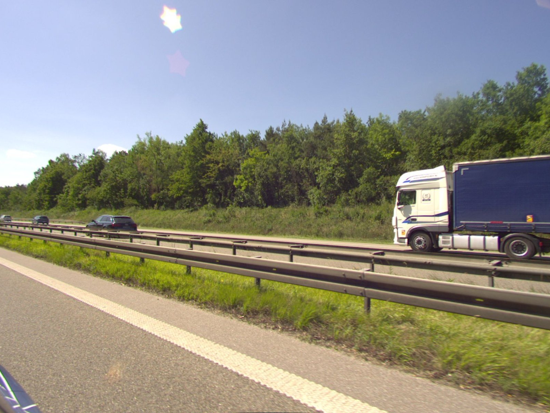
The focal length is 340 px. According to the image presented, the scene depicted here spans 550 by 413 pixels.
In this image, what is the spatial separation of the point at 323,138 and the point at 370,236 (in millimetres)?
16382

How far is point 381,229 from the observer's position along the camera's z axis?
90.2ft

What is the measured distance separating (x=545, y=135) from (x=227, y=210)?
115ft

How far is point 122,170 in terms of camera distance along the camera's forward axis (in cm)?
7067

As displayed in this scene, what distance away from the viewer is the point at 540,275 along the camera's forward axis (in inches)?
202

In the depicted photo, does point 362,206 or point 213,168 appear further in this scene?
point 213,168

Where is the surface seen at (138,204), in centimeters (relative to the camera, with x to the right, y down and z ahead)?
(-2613, -31, 6556)

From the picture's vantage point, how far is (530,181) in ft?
43.8

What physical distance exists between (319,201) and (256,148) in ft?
76.1

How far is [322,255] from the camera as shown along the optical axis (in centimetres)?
773

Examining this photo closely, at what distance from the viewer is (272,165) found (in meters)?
43.6

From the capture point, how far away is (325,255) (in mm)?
7652

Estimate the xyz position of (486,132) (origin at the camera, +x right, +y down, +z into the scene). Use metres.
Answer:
(18.87, -6.43, 30.64)

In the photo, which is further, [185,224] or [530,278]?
[185,224]

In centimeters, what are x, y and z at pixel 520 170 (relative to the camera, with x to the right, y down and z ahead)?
(971, -137, 1360)

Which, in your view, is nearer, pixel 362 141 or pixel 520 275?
pixel 520 275

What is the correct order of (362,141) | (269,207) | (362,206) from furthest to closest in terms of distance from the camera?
1. (269,207)
2. (362,141)
3. (362,206)

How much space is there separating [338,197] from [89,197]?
60.9m

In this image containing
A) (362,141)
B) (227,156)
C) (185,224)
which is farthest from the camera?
(227,156)

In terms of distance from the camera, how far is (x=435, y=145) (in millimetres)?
35738

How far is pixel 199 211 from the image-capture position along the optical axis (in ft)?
159

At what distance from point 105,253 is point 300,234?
23.2 metres

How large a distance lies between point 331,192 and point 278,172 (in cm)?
843
